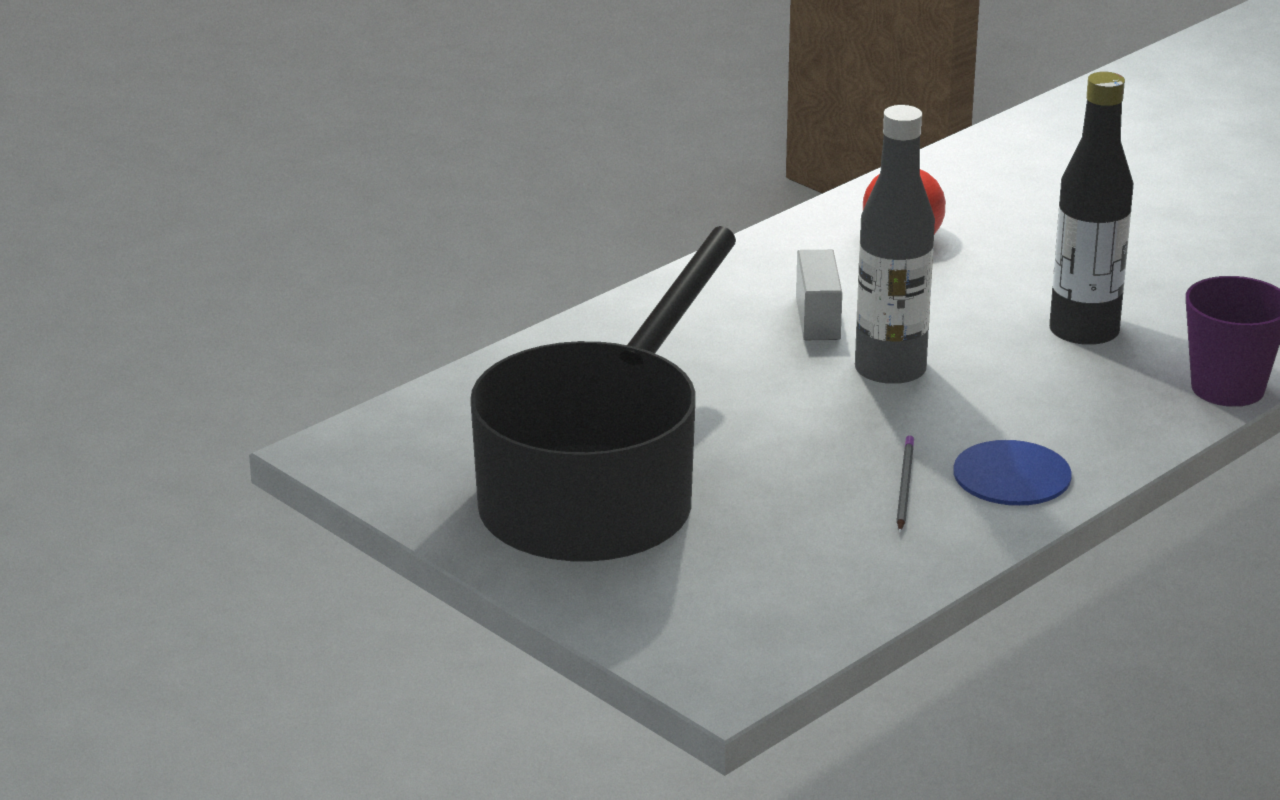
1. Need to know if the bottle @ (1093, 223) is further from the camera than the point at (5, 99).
No.
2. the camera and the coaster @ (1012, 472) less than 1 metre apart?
No.
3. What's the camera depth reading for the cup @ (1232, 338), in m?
2.24
